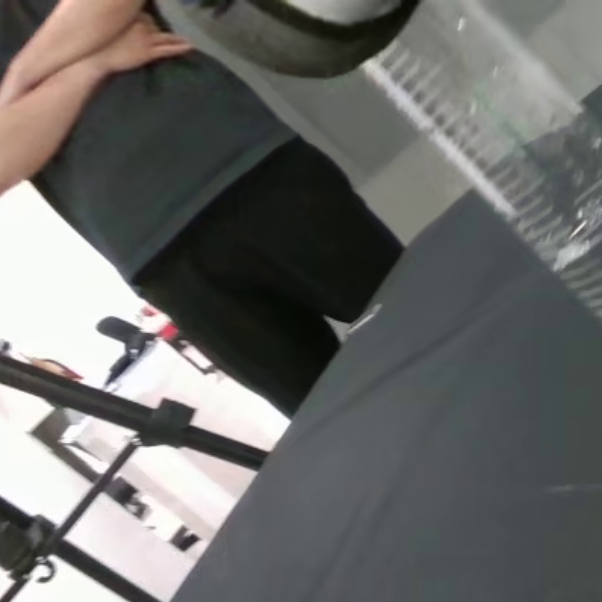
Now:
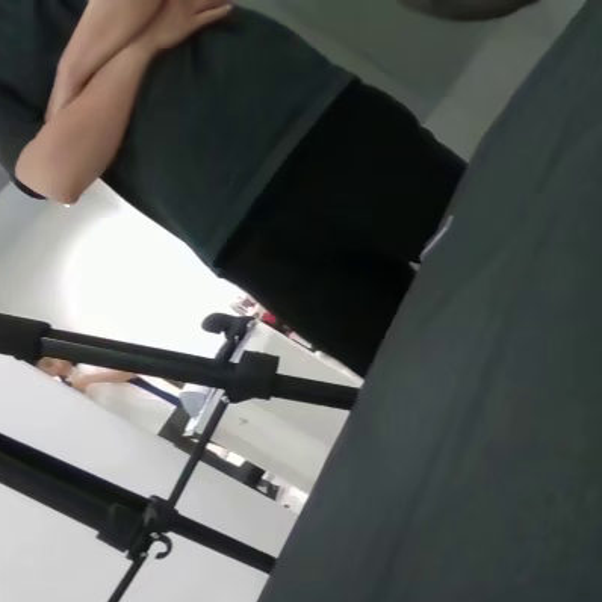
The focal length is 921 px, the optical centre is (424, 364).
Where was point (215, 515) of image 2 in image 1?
[82, 530]
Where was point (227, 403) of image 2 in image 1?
[138, 445]
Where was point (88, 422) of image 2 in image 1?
out of view
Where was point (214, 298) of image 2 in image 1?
[116, 304]
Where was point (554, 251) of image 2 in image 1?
[469, 383]
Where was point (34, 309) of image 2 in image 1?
out of view
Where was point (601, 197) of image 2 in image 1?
[516, 347]
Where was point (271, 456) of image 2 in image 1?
[150, 478]
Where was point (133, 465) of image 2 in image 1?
[7, 466]
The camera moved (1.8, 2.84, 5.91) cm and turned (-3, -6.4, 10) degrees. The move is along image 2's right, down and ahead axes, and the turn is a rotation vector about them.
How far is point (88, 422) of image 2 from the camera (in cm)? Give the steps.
Same point in image 1: out of view, so can't triangulate
Depth ≈ 231.4 cm
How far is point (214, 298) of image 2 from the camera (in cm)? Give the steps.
Same point in image 1: (116, 304)
Lens distortion: small
With the camera's turn undone = (116, 304) rotated by (3, 6.4, -10) degrees = (216, 302)
Shift in y = 302 − 298 = 4 px, too small to triangulate
Depth ≈ 706.4 cm
